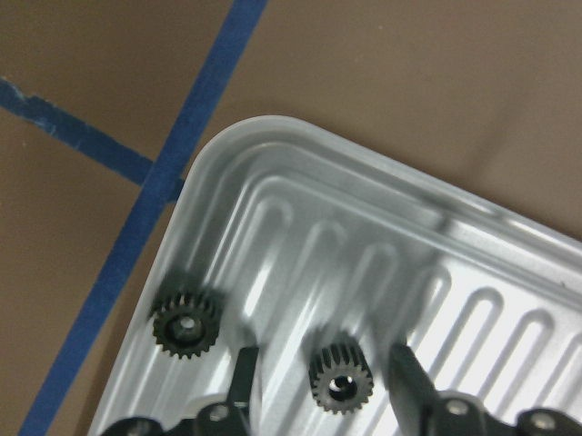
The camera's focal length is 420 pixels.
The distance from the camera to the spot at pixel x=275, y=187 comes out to 14.4 centimetres.
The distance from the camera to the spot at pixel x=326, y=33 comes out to 13.7 centimetres.
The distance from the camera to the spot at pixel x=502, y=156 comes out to 14.1 centimetres.
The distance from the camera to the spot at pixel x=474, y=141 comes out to 14.1 centimetres.
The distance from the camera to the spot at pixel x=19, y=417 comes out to 16.3 centimetres.
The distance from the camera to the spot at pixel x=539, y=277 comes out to 14.5 centimetres.
